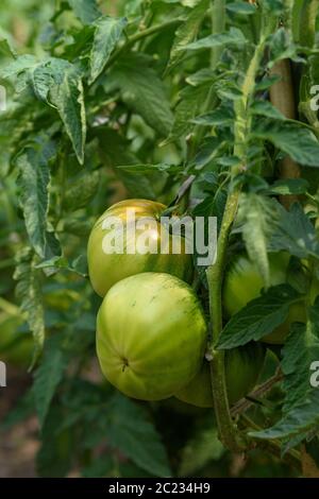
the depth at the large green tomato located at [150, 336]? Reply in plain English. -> In this image, the depth of the large green tomato located at [150, 336] is roughly 889 millimeters.
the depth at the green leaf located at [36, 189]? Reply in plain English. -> In this image, the depth of the green leaf located at [36, 189] is roughly 1059 millimeters.
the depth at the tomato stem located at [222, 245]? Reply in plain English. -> In this image, the depth of the tomato stem located at [222, 245] is roughly 890 millimeters.
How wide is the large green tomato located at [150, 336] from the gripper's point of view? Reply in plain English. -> The width of the large green tomato located at [150, 336] is 76 millimeters.
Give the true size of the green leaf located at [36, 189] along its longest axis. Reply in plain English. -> The span of the green leaf located at [36, 189] along its longest direction is 100 millimeters.
